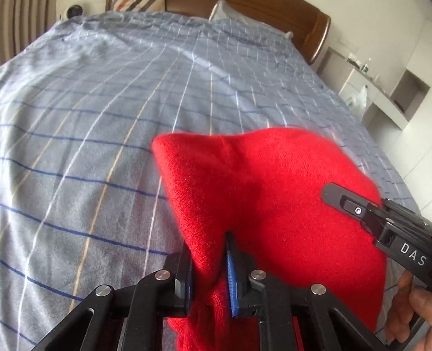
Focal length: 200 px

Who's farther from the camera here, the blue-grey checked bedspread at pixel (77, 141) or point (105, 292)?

The blue-grey checked bedspread at pixel (77, 141) is further.

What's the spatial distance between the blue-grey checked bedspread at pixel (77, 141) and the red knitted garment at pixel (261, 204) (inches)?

Just about 7.9 in.

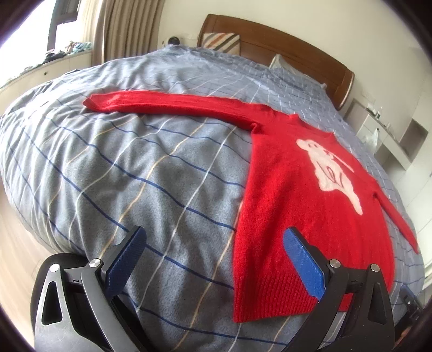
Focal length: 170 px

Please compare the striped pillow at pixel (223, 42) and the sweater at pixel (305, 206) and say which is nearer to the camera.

Pretty sure it's the sweater.

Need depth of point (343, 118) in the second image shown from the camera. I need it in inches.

The camera is 58.4 in from point (343, 118) in the second image shown.

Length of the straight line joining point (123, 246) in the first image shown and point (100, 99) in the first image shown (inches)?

The distance is about 8.6 in.

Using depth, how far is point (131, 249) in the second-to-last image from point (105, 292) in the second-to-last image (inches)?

approx 3.1 in

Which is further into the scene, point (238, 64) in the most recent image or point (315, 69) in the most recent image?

Point (315, 69) in the most recent image is more distant.

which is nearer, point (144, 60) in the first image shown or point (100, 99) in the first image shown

Point (100, 99) in the first image shown is closest.

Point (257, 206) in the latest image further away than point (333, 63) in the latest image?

No

